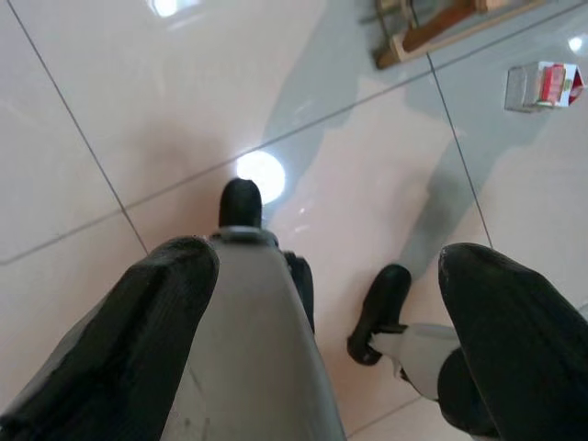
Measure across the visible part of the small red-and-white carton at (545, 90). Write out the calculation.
Actual span ≈ 7.8 cm
Endpoints: (545, 62), (545, 108)
Span in pixels = 108 - 62 = 46 px
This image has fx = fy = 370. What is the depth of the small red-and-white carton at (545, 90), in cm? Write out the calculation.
Distance from the camera = focal length · actual span / span in pixels = 370 · 7.8 / 46 = 62.7 cm
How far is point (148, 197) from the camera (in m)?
0.61
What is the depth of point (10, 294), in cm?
59.9
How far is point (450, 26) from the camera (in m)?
0.45
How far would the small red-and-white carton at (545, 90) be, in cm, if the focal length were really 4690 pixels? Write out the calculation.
Distance from the camera = focal length · actual span / span in pixels = 4690 · 7.8 / 46 = 795.3 cm
